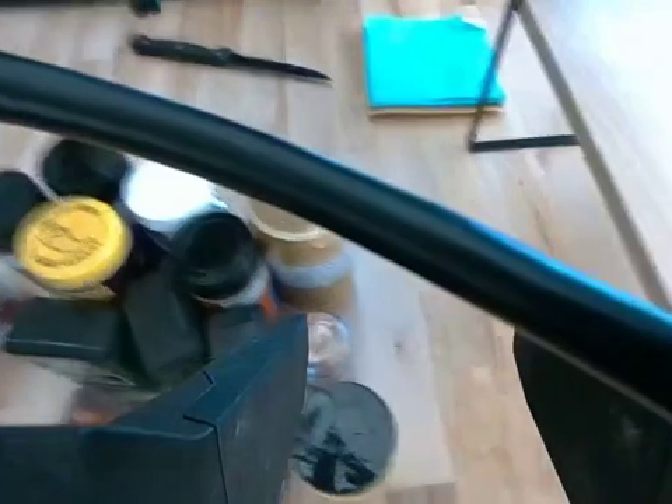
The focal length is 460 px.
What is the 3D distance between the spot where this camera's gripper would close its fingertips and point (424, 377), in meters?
0.213

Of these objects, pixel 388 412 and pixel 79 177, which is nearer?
pixel 388 412

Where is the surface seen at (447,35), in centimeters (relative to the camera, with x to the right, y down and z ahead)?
(11.4, -22.1, 45.5)

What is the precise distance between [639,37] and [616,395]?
271 millimetres

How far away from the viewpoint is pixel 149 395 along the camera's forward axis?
0.999ft

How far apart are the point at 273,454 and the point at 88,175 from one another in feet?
0.780

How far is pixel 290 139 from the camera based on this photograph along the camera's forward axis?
41.7 centimetres

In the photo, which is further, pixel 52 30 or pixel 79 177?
pixel 52 30

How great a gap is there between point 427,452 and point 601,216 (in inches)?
9.51

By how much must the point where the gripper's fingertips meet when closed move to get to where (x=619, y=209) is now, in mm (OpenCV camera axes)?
(111, -39, 89)

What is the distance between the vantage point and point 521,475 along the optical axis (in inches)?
10.76

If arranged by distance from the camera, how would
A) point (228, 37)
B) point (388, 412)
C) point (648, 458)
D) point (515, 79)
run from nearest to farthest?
point (648, 458), point (388, 412), point (515, 79), point (228, 37)

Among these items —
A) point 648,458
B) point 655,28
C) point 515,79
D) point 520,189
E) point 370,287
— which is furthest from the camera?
point 515,79

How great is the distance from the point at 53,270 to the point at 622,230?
27.4 centimetres

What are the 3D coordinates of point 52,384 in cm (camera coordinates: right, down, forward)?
(-18.9, 8.8, 31.5)

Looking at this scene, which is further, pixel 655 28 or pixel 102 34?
pixel 102 34

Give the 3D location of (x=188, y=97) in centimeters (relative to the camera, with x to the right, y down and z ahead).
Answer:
(-14.1, -14.9, 44.6)

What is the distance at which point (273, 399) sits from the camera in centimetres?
8.0

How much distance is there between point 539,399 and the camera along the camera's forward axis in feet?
0.292

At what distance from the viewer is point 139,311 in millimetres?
250

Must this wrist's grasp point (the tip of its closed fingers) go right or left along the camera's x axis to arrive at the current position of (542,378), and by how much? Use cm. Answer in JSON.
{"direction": "right", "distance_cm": 2.3}

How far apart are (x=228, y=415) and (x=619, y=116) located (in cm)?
24.2

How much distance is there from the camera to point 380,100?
41.6 centimetres

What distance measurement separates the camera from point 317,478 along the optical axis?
181 millimetres

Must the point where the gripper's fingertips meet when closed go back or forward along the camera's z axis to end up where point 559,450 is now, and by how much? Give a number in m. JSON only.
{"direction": "back", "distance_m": 0.026}

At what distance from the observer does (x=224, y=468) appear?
0.204ft

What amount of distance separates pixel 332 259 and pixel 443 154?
0.647 ft
